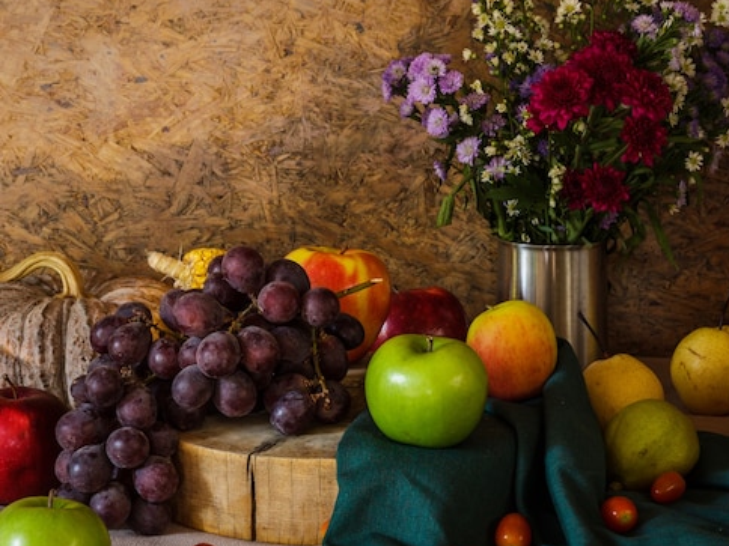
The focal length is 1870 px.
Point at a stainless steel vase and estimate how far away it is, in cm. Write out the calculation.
Location: (559, 288)
Edges: (499, 241), (606, 331)
Size in pixels = sqrt((606 - 499)^2 + (331 - 241)^2) = 140 px
Actual size: about 10.9 cm
Distance from the camera = focal length * actual size / size in pixels = 1870 * 10.9 / 140 = 145.6 cm
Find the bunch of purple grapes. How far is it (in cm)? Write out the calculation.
Location: (201, 379)
Edges: (59, 476), (333, 292)
Size in pixels = sqrt((333 - 59)^2 + (476 - 292)^2) = 330 px
Actual size: about 21.7 cm
Distance from the camera = focal length * actual size / size in pixels = 1870 * 21.7 / 330 = 123.0 cm
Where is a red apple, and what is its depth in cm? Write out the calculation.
Location: (350, 277)
Edges: (320, 247), (381, 325)
Size in pixels = sqrt((381 - 320)^2 + (325 - 247)^2) = 99 px
Actual size: about 7.4 cm
Distance from the camera = focal length * actual size / size in pixels = 1870 * 7.4 / 99 = 139.8 cm
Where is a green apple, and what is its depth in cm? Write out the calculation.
Location: (425, 390)
Edges: (365, 378), (485, 400)
Size in pixels = sqrt((485 - 365)^2 + (400 - 378)^2) = 122 px
Actual size: about 7.7 cm
Distance from the camera = focal length * actual size / size in pixels = 1870 * 7.7 / 122 = 118.0 cm
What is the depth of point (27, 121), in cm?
157.1
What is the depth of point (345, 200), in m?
1.597
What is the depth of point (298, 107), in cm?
157.7
